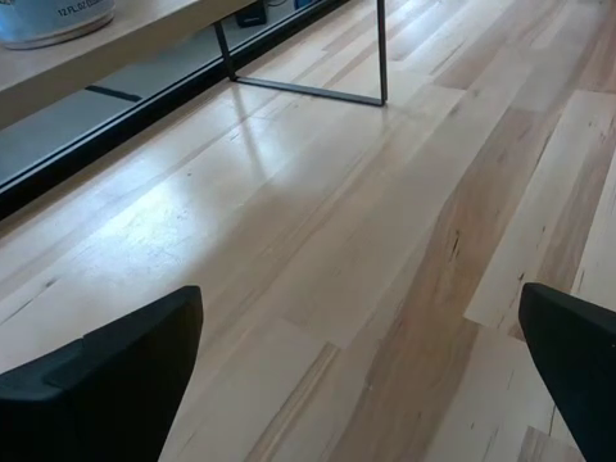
1. is the can at <28, 23> on the gripper's right side
Reply YES or NO.
NO
2. What's the approach distance from the fingertips to the can at <28, 23>? Round it.
~9 cm
3. Seen from my wrist camera, is the can at <28, 23> above or below my line, and how far? Round it.
up: 8 cm
